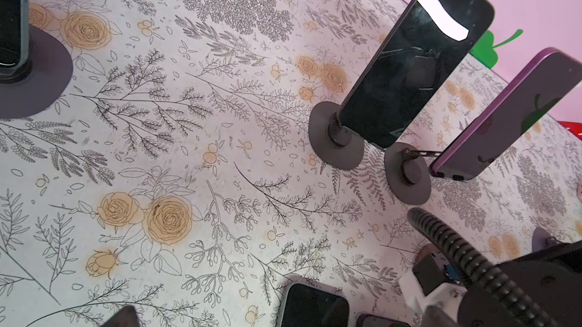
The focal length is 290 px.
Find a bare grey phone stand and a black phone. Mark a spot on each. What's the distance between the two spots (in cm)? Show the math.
Bare grey phone stand: at (337, 144), depth ≈ 35.0 cm
Black phone: at (314, 312), depth ≈ 26.9 cm
Offset across the image ≈ 15.6 cm
Depth offset = 35.0 − 26.9 = 8.1 cm
Straight-line distance = √(offset across the image² + depth offset²) = √(15.6² + 8.1²) = 17.6 cm
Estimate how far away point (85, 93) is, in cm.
25.2
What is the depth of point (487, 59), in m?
0.61
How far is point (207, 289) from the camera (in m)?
0.25
